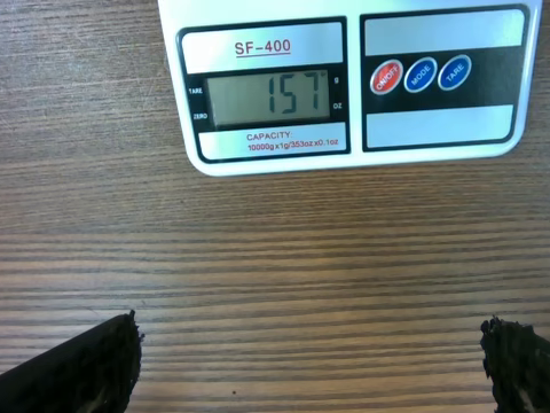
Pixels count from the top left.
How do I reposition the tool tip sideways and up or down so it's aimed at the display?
Needs 2.0 cm to the left and 4.4 cm up to point at the display.

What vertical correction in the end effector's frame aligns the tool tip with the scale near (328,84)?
The TCP, moving up or down in gripper coordinates to center on the scale near (328,84), needs to go 5.0 cm up.

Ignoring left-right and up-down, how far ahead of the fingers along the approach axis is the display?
9.1 cm in the pointing direction.

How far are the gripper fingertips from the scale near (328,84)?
Estimated at 10.5 cm.

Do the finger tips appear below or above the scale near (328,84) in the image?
The finger tips appear below the scale near (328,84) in the image.

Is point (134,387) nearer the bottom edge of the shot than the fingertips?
Yes.

